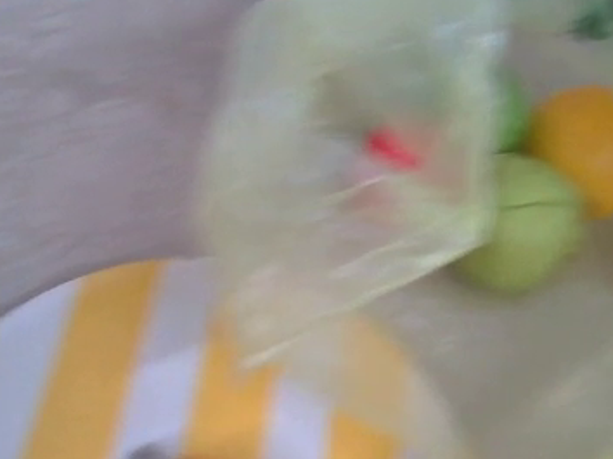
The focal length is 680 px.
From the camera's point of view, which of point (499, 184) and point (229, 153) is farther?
point (499, 184)

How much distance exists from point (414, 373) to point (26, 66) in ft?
0.89

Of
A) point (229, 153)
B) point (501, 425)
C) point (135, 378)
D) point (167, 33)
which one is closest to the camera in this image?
point (229, 153)

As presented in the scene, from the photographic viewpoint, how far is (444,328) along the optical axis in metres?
0.36

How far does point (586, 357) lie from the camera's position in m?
0.38

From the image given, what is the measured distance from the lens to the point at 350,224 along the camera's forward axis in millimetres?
248

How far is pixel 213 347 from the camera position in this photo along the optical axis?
0.31 m

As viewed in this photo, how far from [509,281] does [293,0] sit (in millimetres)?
186

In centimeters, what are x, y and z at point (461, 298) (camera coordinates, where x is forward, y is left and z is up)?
(37.6, -8.6, -3.9)

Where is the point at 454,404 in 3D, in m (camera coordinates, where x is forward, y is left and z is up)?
(0.337, -0.075, -0.089)

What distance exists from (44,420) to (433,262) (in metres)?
0.17

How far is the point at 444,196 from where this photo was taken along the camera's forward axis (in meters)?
0.26

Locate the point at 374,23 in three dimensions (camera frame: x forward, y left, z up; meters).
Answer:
(0.255, -0.025, 0.074)

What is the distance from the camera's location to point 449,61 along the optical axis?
0.834ft

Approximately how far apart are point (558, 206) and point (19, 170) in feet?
0.91

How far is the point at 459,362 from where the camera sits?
13.87 inches

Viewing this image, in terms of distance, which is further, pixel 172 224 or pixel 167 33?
pixel 167 33

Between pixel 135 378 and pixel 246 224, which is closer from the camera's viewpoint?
pixel 246 224

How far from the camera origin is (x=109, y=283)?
31.3cm

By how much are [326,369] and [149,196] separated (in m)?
0.13

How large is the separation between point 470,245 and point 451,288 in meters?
0.13

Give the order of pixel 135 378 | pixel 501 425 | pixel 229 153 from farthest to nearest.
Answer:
pixel 501 425
pixel 135 378
pixel 229 153

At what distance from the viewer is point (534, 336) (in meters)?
0.38
